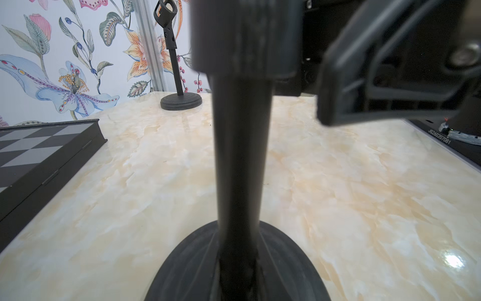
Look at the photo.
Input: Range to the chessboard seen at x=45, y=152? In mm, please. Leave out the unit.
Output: 199
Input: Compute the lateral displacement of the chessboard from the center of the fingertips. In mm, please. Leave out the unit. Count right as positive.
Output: -227
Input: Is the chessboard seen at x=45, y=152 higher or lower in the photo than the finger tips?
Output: higher
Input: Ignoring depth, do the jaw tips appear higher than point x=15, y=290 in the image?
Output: yes
